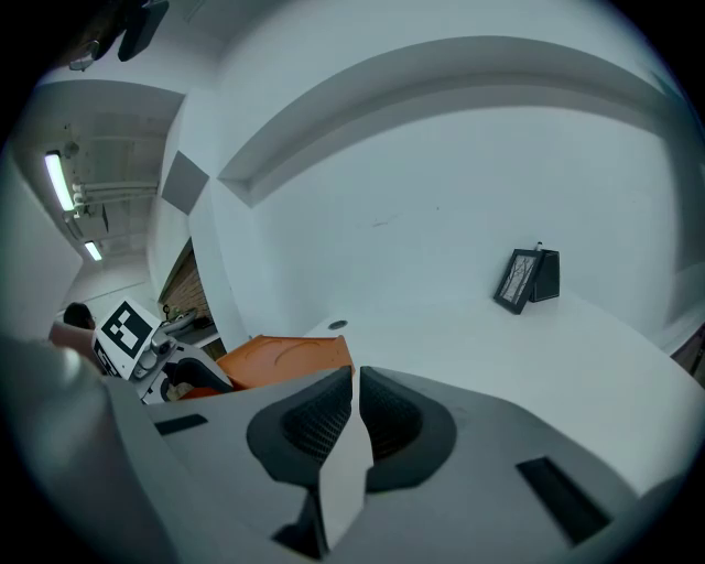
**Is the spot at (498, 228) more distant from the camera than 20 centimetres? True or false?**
true

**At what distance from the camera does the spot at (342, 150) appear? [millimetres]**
536 millimetres

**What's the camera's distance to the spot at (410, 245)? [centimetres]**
52.6 centimetres

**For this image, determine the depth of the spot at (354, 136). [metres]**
0.504 metres

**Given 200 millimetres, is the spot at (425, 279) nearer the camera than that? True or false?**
false

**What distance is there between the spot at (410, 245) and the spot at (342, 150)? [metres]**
0.445 metres

